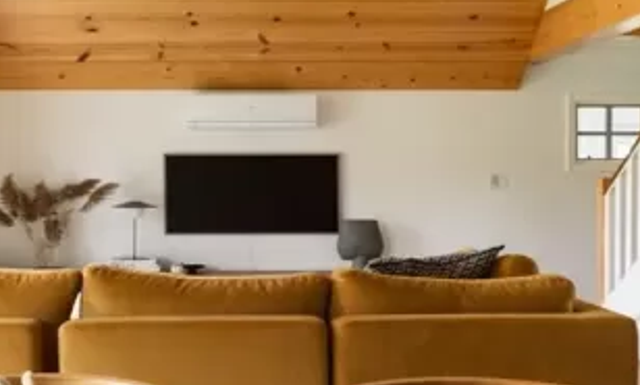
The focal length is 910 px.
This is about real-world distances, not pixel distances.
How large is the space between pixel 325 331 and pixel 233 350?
306 mm

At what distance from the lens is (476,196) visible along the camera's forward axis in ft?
26.2

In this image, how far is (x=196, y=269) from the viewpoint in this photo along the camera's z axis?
750 centimetres

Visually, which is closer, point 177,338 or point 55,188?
point 177,338

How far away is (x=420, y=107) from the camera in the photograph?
313 inches

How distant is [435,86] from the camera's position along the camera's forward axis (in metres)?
7.95

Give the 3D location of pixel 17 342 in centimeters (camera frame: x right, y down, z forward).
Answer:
(-97, 48, 279)

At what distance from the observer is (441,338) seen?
2.97 metres

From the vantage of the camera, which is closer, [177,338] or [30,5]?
[177,338]

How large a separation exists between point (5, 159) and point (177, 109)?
1.54m

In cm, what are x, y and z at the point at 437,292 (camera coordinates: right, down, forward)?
(39, 34, 313)

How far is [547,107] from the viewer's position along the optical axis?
8112 mm

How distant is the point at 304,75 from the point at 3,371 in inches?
207

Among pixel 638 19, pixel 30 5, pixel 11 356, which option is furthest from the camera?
pixel 30 5

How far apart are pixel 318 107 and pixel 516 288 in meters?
4.76

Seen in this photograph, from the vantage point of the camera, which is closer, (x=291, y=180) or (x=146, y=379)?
(x=146, y=379)

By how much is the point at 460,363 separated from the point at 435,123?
5154 millimetres

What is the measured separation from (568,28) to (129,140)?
139 inches

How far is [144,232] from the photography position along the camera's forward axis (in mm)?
7624

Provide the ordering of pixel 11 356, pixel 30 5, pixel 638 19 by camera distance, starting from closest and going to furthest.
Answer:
pixel 11 356 → pixel 638 19 → pixel 30 5

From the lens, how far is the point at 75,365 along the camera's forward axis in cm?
281

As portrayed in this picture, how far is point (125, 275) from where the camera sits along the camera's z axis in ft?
9.88

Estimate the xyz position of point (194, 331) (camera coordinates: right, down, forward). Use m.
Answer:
(-0.40, 0.45, 2.86)
